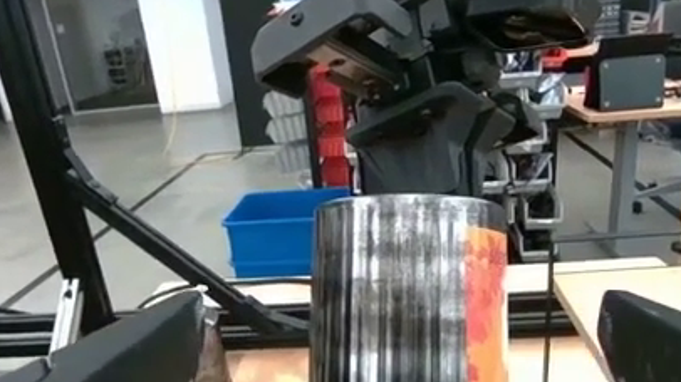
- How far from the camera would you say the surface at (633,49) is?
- Roughly 1977 millimeters.
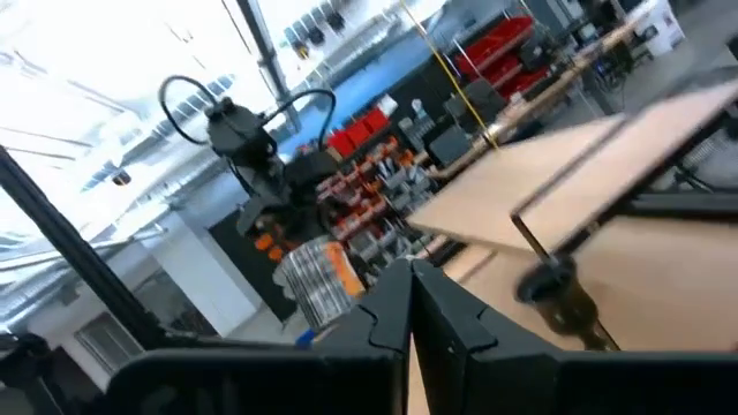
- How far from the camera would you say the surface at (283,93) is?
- Roughly 4056 millimeters.
